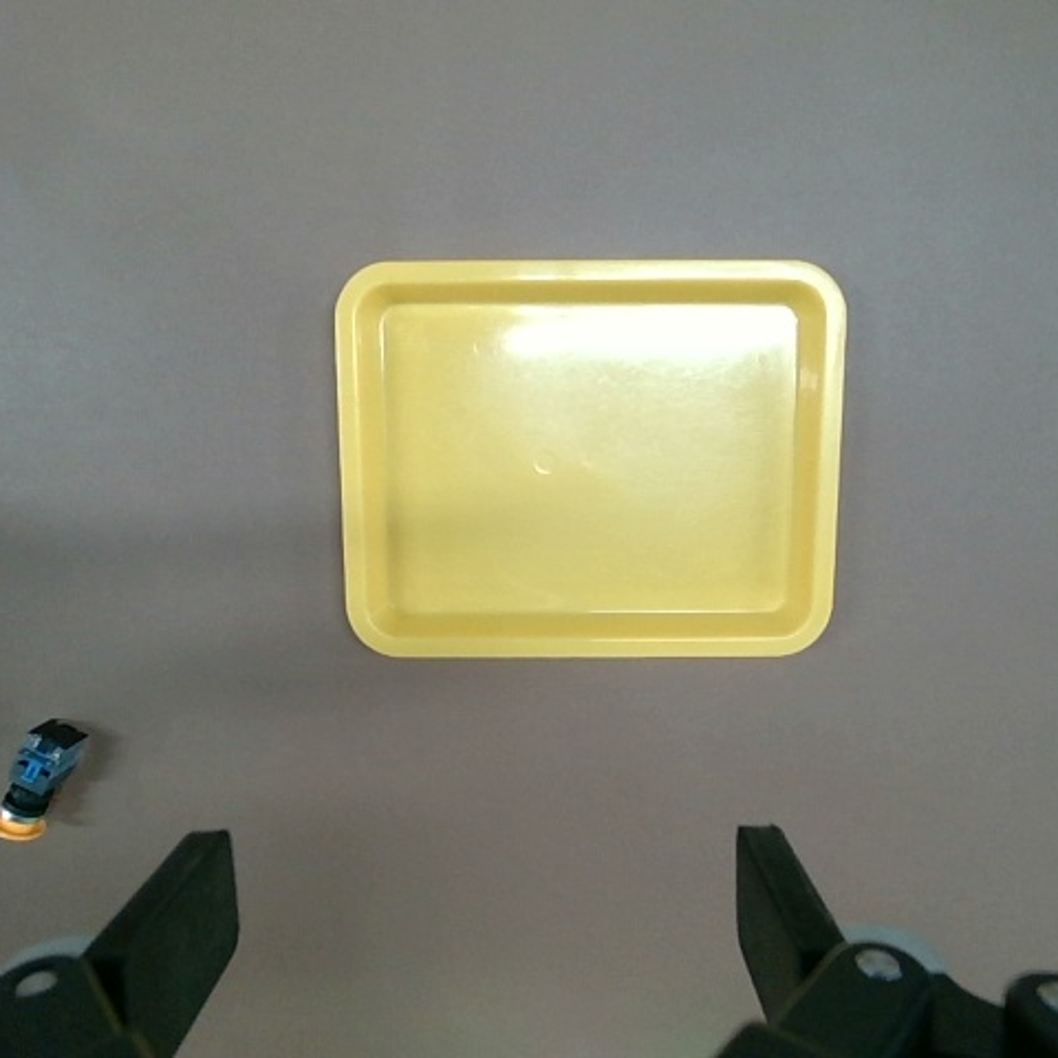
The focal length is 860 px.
1. To pick up the yellow tray, how wide is it across in centimeters? Leave out the unit.
33.3
